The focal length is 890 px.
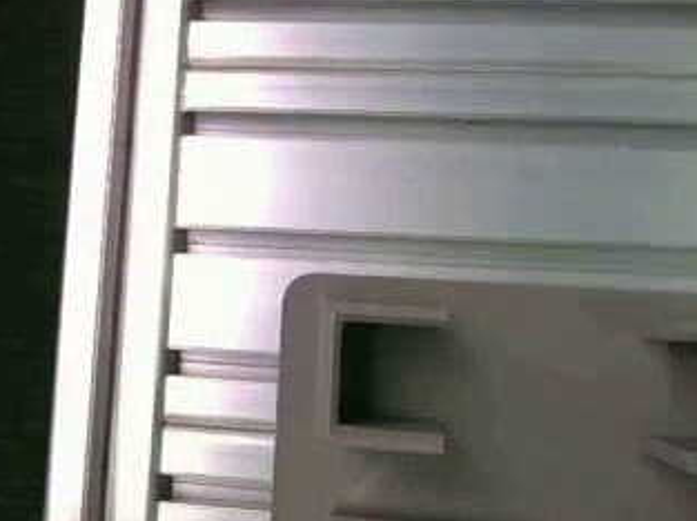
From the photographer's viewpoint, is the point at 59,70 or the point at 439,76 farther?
the point at 59,70

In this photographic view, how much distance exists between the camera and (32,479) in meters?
1.14

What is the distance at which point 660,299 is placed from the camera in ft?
1.00

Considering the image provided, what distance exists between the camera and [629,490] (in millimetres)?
300

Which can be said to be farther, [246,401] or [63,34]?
[63,34]

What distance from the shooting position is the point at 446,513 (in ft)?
0.96

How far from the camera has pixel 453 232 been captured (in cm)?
30.5

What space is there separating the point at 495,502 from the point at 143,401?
11.9cm

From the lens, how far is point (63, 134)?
114.4cm

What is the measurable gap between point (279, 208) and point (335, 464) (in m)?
0.09

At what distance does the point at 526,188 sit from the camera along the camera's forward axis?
30.5 cm

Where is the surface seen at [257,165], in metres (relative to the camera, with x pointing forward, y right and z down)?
(0.304, -0.032, -0.033)

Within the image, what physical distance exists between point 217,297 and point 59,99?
0.94 meters

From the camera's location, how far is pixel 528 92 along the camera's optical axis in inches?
11.90

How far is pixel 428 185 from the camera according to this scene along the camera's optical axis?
30.4cm

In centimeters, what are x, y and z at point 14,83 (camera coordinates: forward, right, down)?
(114.1, -45.3, -24.0)

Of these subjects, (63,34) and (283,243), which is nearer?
(283,243)

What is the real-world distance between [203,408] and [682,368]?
0.16 m

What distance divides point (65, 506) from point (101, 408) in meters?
0.03

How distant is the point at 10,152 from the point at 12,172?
28 mm

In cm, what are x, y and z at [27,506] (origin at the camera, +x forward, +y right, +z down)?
(113.9, -42.3, 32.6)
